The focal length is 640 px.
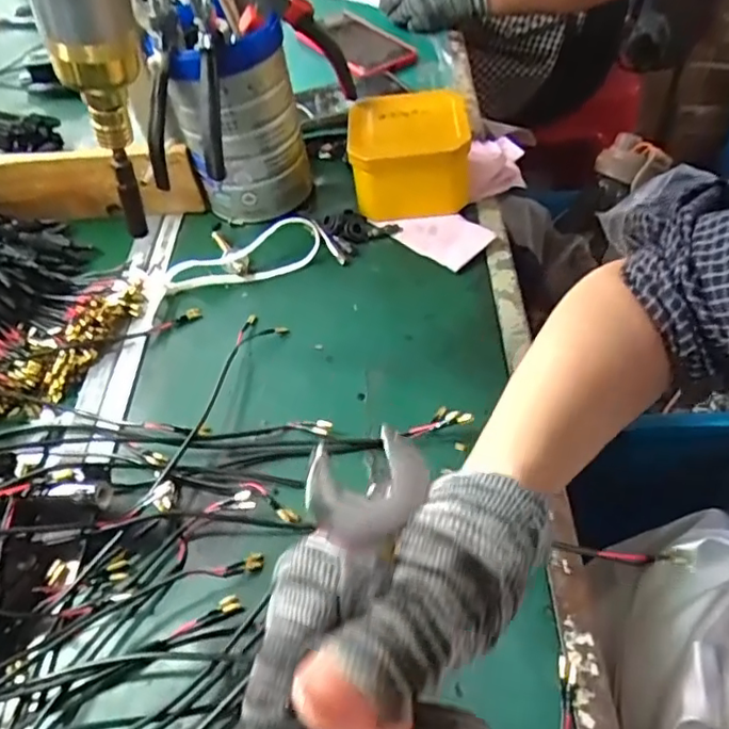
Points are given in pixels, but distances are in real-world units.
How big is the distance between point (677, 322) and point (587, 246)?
21.78 inches

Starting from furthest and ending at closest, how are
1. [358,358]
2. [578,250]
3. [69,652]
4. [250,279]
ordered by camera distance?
1. [578,250]
2. [250,279]
3. [358,358]
4. [69,652]

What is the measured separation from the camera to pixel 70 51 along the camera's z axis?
11.31 inches

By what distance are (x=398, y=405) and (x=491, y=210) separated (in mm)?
221

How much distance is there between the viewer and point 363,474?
1.332ft

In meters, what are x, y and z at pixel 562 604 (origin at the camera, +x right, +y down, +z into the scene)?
(0.107, 0.130, 0.347)

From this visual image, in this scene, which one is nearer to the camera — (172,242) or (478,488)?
(478,488)

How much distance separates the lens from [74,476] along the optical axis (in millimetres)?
378

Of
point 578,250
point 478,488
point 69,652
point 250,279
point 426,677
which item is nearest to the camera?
point 426,677

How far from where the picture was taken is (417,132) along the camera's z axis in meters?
0.557

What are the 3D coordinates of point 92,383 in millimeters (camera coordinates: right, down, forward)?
(-201, 14, 476)

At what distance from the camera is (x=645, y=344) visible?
0.302 metres

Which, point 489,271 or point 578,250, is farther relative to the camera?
point 578,250

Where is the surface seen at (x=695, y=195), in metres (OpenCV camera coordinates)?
(0.170, -0.087, 0.330)

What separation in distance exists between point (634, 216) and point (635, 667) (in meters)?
0.312

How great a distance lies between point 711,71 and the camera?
1.546 meters

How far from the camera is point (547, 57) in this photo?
39.94 inches

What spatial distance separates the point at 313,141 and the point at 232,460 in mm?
366

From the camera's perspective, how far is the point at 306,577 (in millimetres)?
171

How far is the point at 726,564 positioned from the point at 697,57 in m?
1.430

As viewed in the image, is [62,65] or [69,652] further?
[69,652]

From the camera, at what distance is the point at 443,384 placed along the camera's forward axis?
17.65 inches
